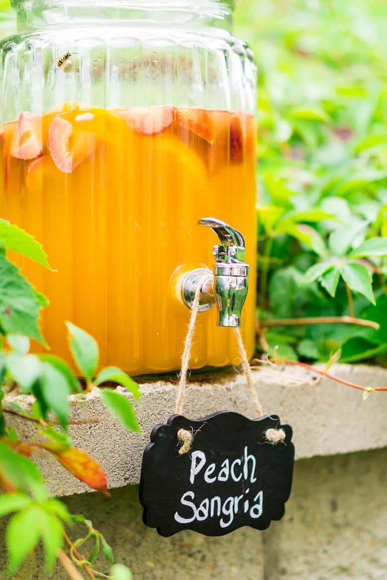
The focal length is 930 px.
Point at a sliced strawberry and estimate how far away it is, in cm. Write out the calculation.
Pixel: (147, 118)
Edge pixels: (111, 112), (173, 119)
Span in pixels = sqrt((173 - 111)^2 + (119 - 112)^2) = 62 px
Physical span ≈ 4.5 cm
Depth = focal length * physical span / span in pixels = 930 * 4.5 / 62 = 67.5 cm
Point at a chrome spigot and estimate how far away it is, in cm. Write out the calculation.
Pixel: (222, 276)
Edge pixels: (218, 325), (225, 223)
Span in pixels = sqrt((225 - 218)^2 + (325 - 223)^2) = 102 px
Physical span ≈ 7.2 cm
Depth = focal length * physical span / span in pixels = 930 * 7.2 / 102 = 65.6 cm
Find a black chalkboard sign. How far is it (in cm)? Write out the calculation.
Pixel: (216, 475)
Edge pixels: (140, 490), (293, 460)
Span in pixels = sqrt((293 - 140)^2 + (490 - 460)^2) = 156 px
Physical span ≈ 10.9 cm
Depth = focal length * physical span / span in pixels = 930 * 10.9 / 156 = 65.0 cm
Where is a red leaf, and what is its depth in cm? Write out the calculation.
Pixel: (81, 466)
Edge pixels: (39, 443), (109, 494)
Span in pixels = sqrt((109 - 39)^2 + (494 - 443)^2) = 87 px
Physical span ≈ 5.3 cm
Depth = focal length * physical span / span in pixels = 930 * 5.3 / 87 = 56.7 cm
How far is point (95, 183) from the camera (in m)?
0.668
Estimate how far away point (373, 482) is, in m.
0.857
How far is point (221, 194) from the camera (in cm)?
70.6
